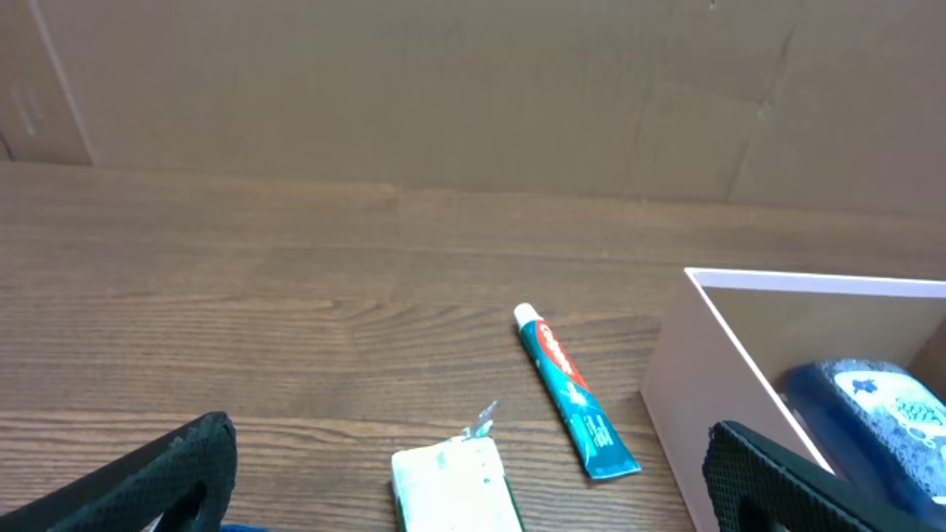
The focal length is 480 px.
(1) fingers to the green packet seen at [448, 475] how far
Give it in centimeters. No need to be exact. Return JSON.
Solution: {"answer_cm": 16}
